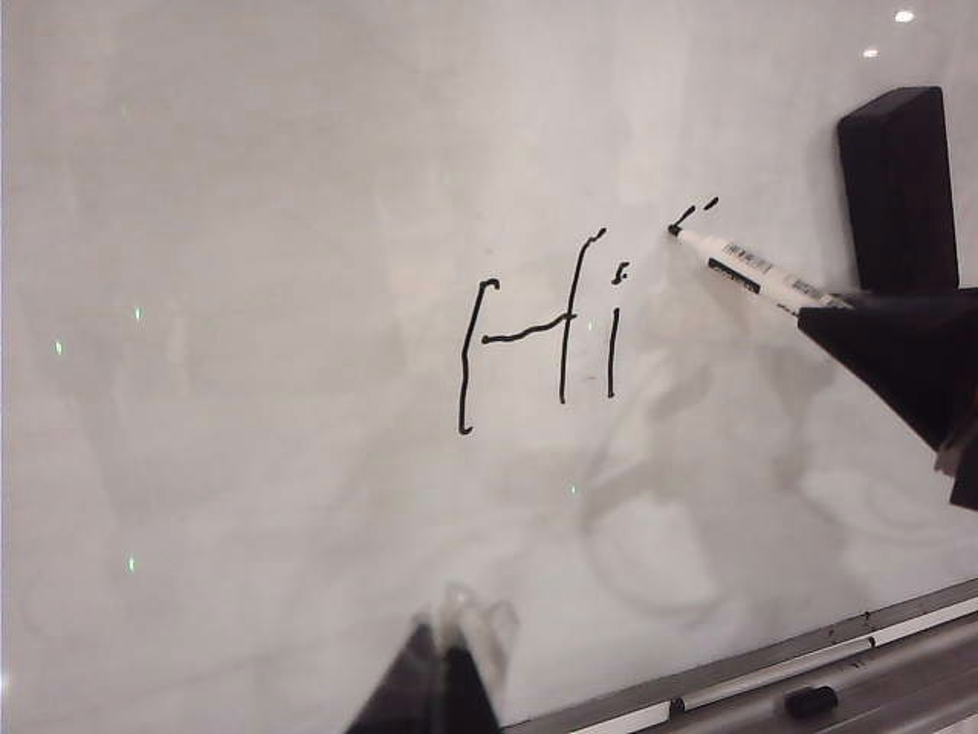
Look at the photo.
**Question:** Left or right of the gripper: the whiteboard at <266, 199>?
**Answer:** left

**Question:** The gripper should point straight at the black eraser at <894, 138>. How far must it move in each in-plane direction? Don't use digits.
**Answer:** twenty-one centimetres to the right / one centimetre up

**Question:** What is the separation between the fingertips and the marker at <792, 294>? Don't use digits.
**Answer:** twenty-six centimetres

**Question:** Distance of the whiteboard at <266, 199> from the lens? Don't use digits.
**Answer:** twenty-seven centimetres

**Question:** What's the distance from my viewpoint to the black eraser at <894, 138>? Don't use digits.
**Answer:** thirty-six centimetres

